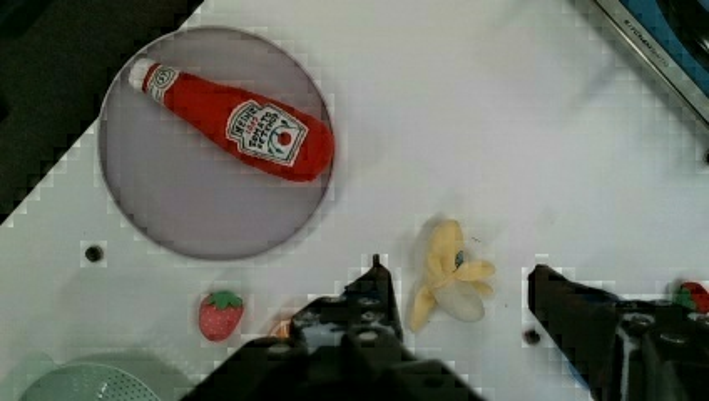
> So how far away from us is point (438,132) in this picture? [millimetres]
560 millimetres
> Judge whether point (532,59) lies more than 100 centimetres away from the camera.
no
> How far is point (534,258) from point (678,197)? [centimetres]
16.9 centimetres
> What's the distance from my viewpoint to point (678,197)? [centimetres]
56.2 centimetres
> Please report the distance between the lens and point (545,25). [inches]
22.2 inches
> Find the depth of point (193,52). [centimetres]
56.1 centimetres
